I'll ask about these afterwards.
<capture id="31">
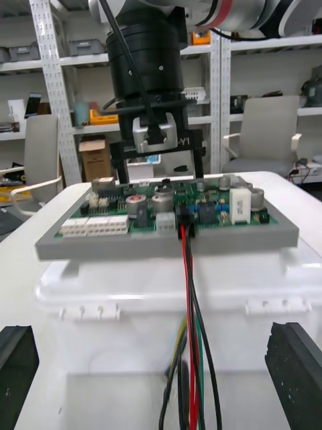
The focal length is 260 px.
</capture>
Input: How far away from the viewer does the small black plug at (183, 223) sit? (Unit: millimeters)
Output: around 188 millimetres
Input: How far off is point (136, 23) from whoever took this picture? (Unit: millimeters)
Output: around 277 millimetres
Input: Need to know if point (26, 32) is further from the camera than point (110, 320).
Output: yes
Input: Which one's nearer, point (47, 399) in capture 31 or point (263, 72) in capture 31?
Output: point (47, 399) in capture 31
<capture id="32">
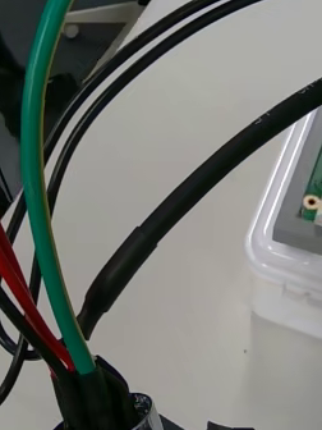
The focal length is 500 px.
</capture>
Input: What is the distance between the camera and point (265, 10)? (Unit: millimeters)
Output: around 612 millimetres
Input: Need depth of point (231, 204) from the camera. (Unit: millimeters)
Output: around 466 millimetres
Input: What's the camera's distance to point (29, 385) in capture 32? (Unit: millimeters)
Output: around 391 millimetres
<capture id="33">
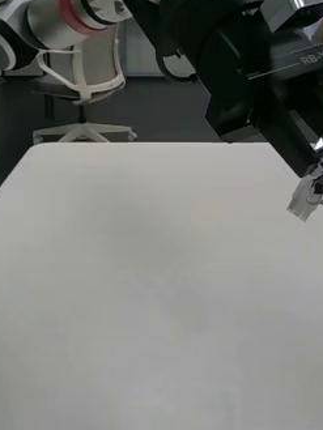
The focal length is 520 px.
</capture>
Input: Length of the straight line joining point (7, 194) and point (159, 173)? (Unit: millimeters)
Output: around 308 millimetres
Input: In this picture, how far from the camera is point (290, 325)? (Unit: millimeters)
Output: around 642 millimetres
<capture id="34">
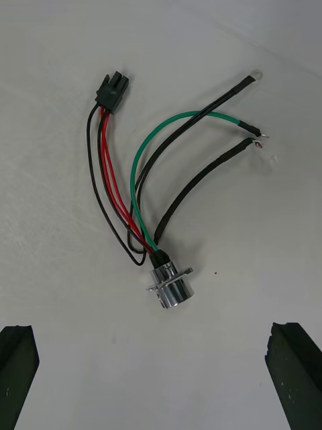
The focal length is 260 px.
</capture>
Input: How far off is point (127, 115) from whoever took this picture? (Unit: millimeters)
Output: around 182 millimetres
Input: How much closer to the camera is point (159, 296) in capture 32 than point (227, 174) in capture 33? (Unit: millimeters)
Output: 661 millimetres
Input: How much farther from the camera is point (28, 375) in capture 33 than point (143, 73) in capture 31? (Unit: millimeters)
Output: 285 millimetres
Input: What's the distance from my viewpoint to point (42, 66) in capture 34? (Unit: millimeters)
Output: around 174 millimetres
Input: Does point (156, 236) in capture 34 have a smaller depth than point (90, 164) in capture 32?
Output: yes
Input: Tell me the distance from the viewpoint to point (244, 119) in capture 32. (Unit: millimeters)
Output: around 521 millimetres
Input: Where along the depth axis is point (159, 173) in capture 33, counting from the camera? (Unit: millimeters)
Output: around 1093 millimetres
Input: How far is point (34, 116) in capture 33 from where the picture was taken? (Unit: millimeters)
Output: around 3928 millimetres
